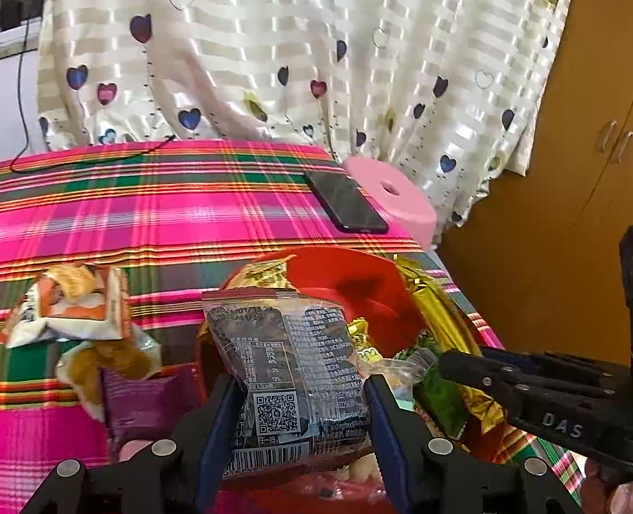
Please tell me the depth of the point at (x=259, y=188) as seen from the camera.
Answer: about 458 mm
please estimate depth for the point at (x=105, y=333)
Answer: about 178 mm
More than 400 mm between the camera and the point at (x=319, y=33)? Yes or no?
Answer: yes
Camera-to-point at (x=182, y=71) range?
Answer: about 505 mm
